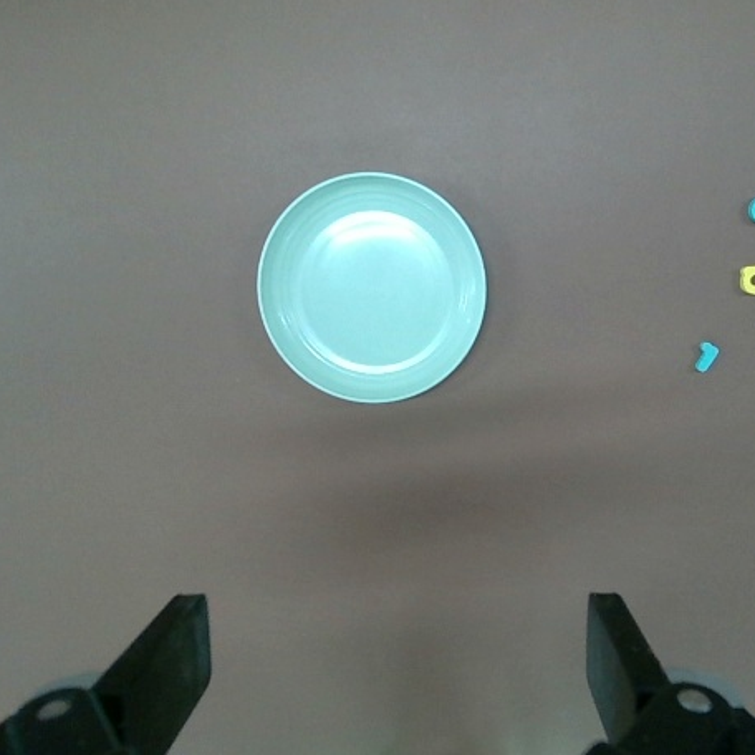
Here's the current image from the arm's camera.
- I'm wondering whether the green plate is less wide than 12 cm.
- no
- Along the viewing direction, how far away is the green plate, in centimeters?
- about 56.8 cm
